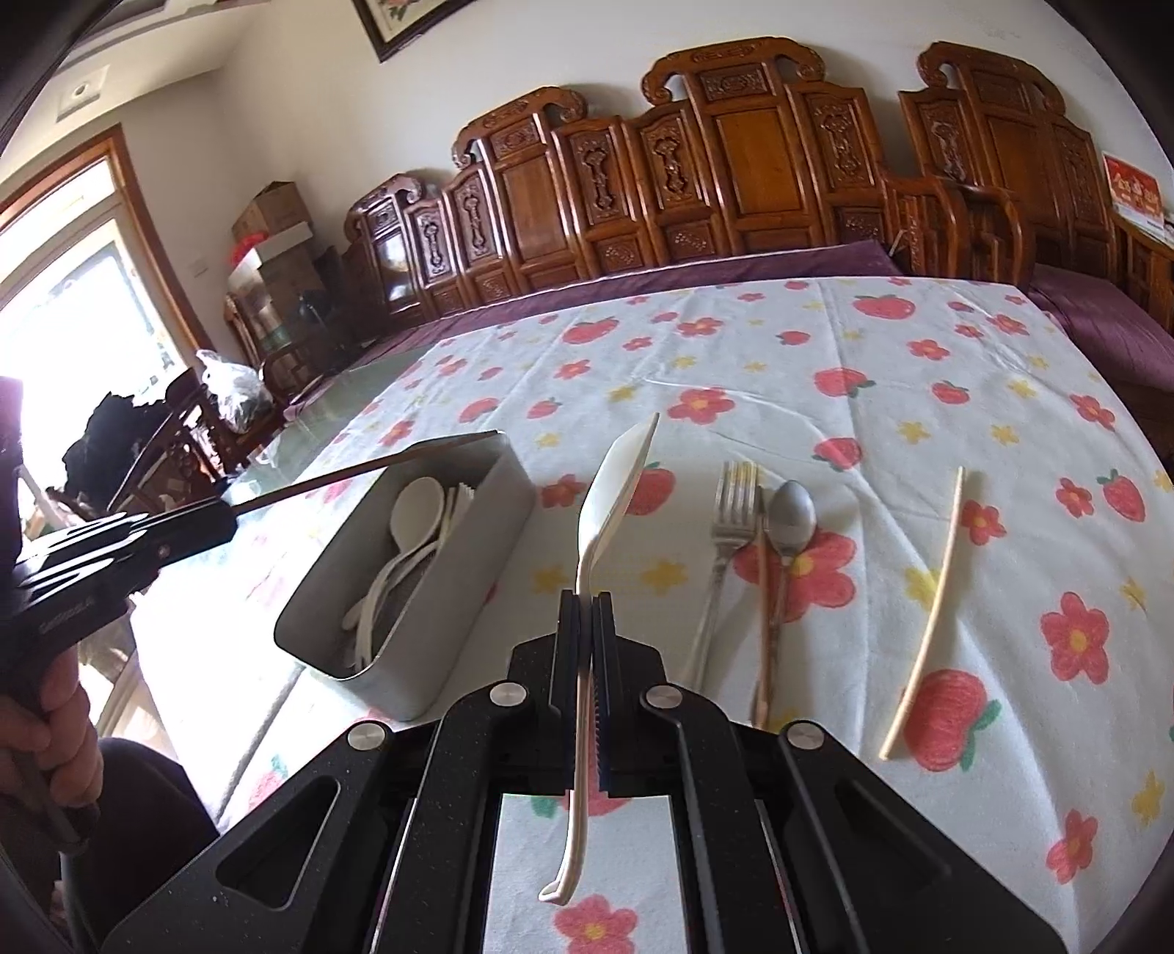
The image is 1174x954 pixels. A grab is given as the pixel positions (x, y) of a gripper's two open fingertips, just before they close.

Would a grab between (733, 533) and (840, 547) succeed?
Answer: No

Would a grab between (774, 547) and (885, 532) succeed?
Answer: No

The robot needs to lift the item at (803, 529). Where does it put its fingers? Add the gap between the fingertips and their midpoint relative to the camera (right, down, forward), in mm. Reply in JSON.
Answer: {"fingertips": [[740, 513], [841, 510]], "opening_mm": 63, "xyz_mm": [122, 10, 248]}

